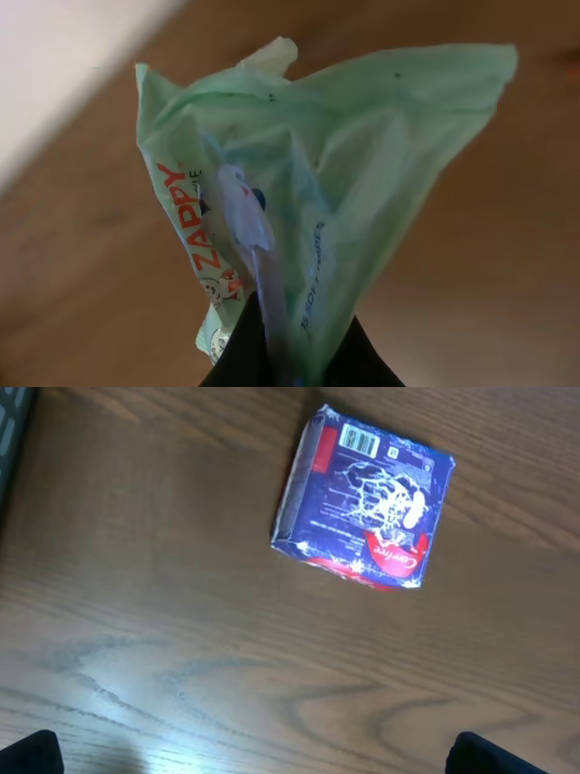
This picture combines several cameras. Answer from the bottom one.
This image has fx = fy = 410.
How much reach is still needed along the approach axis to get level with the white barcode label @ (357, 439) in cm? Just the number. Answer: 28.4
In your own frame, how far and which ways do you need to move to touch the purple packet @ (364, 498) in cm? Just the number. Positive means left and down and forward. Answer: (-9.1, -1.1, +26.5)
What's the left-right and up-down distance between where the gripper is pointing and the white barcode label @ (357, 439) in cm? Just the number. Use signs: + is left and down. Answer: (-8.5, -5.4)
